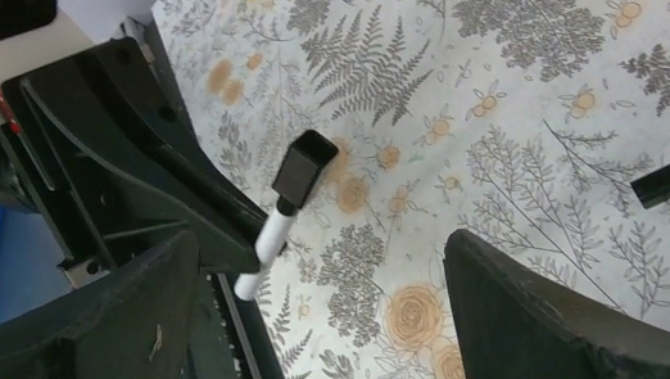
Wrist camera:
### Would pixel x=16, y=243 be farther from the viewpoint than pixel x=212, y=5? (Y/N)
Y

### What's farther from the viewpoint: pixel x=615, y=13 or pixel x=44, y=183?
It's pixel x=615, y=13.

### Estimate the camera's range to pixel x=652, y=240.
Approximately 278 mm.

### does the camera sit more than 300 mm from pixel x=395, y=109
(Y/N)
Y

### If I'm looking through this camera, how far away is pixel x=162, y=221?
I'd estimate 235 mm.

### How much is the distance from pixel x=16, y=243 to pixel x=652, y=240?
The distance is about 810 mm.

